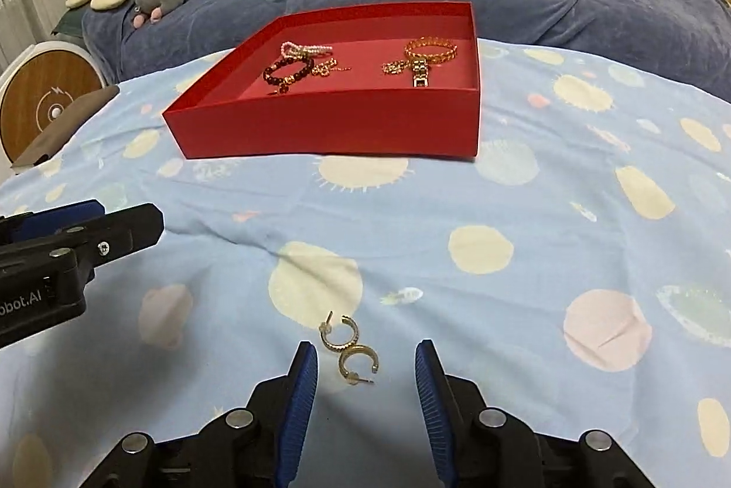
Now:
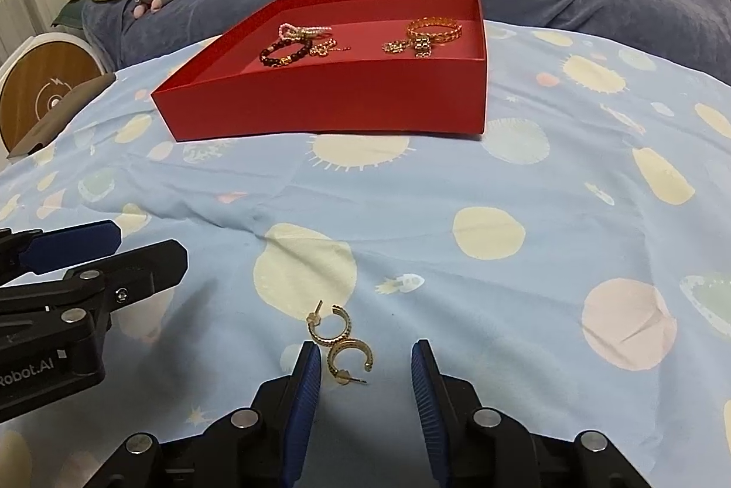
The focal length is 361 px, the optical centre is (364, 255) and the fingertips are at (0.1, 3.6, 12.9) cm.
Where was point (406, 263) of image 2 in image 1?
[407, 277]
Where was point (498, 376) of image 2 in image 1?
[489, 376]
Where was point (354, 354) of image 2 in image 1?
[362, 358]
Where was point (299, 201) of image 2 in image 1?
[308, 220]
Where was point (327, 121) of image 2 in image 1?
[331, 143]
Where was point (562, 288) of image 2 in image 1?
[546, 298]
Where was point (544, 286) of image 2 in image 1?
[530, 297]
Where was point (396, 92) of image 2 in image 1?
[396, 119]
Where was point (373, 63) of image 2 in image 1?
[375, 92]
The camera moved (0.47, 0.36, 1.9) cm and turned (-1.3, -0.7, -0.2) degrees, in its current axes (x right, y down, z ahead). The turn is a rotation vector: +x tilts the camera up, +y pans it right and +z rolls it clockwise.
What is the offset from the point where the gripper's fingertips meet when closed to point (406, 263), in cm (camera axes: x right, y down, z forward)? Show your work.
Match in image 1: (407, 277)
Lens distortion: small
With the camera's turn undone = (407, 277) rotated by (1.3, 0.7, 0.2) degrees = (411, 269)
Parallax in y = 269 − 263 = 6 px, too small to triangulate
Estimated depth ≈ 15.9 cm
Right of the camera = (x − centre x) × depth ÷ focal length = (406 − 364) × 15.9 ÷ 361 = 1.8 cm
Down from the camera = (y − centre y) × depth ÷ focal length = (263 − 255) × 15.9 ÷ 361 = 0.4 cm
From the fingertips = (right, down, depth) − fingertips = (1.8, 0.4, 15.9) − (0.1, 3.6, 12.9) = (1.7, -3.2, 3.0) cm
Would the fingertips close on that exact spot? no
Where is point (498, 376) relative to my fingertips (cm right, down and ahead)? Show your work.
Match in image 1: (489, 376)
Lens distortion: too large to triangulate
Estimated depth ≈ 12.3 cm
Right of the camera ≈ 5.0 cm
Down from the camera ≈ 4.5 cm
From the fingertips = (right, down, depth) − fingertips = (5.0, 4.5, 12.3) − (0.1, 3.6, 12.9) = (4.9, 0.9, -0.6) cm
Would the fingertips close on that exact spot? maybe
